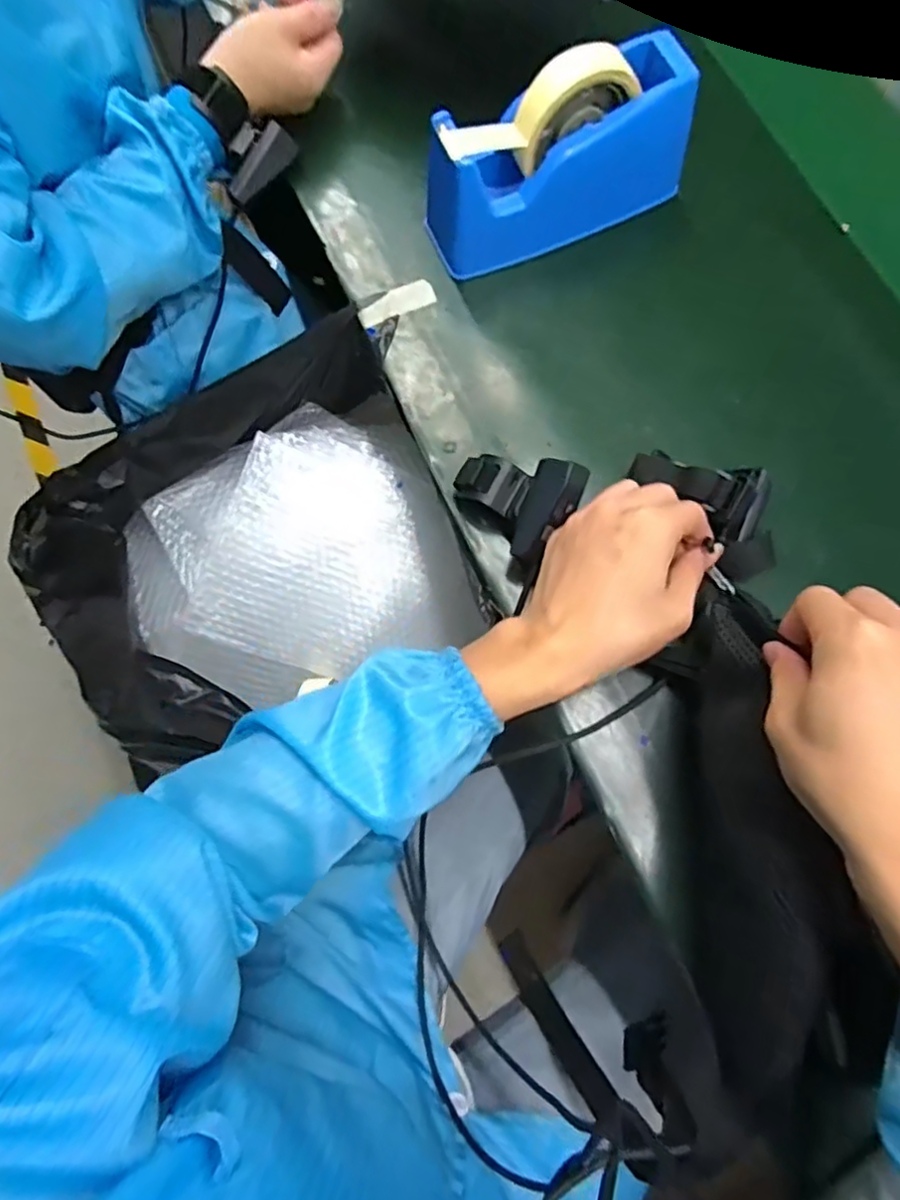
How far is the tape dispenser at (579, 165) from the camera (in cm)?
46.4
